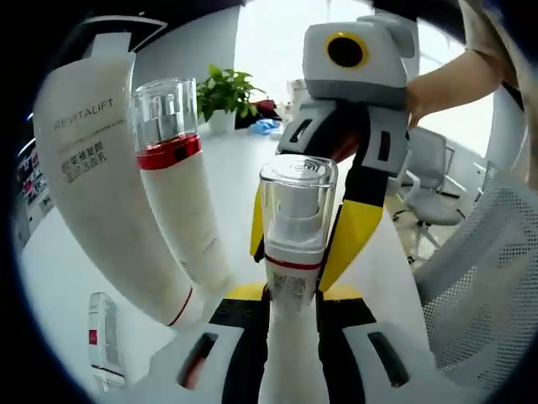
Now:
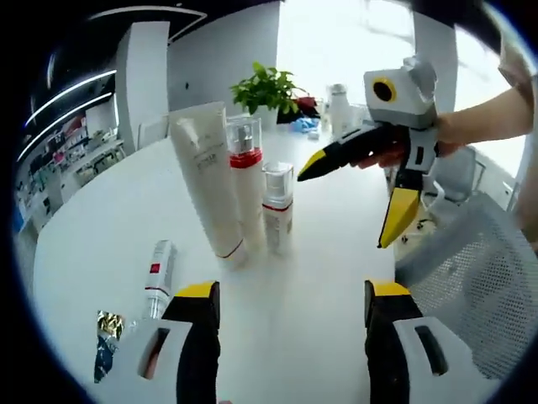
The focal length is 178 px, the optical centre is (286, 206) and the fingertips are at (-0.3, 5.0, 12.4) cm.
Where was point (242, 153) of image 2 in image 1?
[163, 141]
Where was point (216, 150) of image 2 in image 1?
[105, 134]
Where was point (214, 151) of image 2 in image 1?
[101, 137]
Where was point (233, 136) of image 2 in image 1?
[146, 112]
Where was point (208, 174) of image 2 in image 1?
[89, 184]
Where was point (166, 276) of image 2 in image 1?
[107, 349]
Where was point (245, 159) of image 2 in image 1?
[166, 151]
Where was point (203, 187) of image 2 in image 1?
[81, 210]
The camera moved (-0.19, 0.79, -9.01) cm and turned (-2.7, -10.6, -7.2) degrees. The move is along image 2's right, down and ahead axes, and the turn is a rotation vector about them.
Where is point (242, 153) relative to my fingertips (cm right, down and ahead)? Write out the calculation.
In image 1: (163, 141)
Lens distortion: too large to triangulate
Depth ≈ 17.5 cm
Right of the camera ≈ -4.6 cm
Down from the camera ≈ -5.5 cm
From the fingertips = (right, down, depth) - fingertips = (-4.6, -5.5, 17.5) - (-0.3, 5.0, 12.4) = (-4.3, -10.5, 5.1) cm
Between the fingers? no
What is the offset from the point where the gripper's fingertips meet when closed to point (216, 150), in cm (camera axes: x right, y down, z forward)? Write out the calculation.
In image 1: (105, 134)
Lens distortion: too large to triangulate
Depth ≈ 13.8 cm
Right of the camera ≈ -6.0 cm
Down from the camera ≈ -4.8 cm
From the fingertips = (right, down, depth) - fingertips = (-6.0, -4.8, 13.8) - (-0.3, 5.0, 12.4) = (-5.7, -9.8, 1.4) cm
Between the fingers? no
